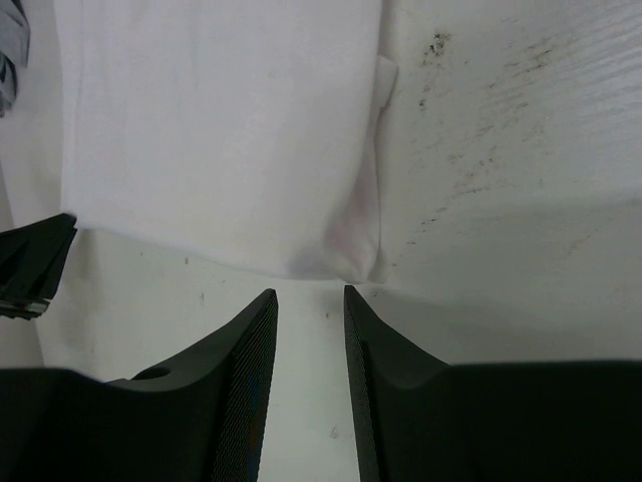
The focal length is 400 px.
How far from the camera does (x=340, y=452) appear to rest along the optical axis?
7.49 inches

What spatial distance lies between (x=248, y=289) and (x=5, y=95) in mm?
500

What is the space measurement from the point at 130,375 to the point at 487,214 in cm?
36.2

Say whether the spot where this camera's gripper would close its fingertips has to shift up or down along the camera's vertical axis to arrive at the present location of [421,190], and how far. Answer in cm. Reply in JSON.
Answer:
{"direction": "up", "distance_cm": 3.8}

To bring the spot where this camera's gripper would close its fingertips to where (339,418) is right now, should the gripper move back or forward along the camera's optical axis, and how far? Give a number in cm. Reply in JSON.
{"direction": "forward", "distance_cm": 3.8}

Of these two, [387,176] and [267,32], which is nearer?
[387,176]

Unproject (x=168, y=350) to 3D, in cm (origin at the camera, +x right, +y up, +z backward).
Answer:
(-11.9, -8.2, -30.2)

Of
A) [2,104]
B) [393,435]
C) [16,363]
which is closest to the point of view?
[393,435]

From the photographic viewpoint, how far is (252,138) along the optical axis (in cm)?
19.6

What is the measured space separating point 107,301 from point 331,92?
0.33 m

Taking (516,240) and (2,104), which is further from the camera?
(2,104)

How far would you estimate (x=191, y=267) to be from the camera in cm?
25.8

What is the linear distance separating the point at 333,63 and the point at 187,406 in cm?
14.2

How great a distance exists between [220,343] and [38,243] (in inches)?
13.43

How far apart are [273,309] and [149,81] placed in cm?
20.0

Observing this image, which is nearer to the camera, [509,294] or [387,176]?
[509,294]

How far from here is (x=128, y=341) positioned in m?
0.36

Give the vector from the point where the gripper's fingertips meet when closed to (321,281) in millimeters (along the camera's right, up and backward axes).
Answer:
(4, 2, -32)

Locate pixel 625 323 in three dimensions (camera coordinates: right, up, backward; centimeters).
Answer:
(8.2, -2.1, -10.6)

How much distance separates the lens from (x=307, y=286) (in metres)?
0.19

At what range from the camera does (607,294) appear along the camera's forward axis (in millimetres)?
107

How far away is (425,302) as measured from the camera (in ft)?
0.48

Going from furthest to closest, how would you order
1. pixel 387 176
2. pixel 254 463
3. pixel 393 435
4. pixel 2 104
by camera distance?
pixel 2 104, pixel 387 176, pixel 254 463, pixel 393 435

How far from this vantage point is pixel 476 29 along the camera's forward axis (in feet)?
0.39

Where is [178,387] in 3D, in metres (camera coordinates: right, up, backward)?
(-0.023, -0.023, -0.063)

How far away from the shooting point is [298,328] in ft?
0.64

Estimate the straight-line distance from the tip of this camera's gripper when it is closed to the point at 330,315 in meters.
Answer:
0.04
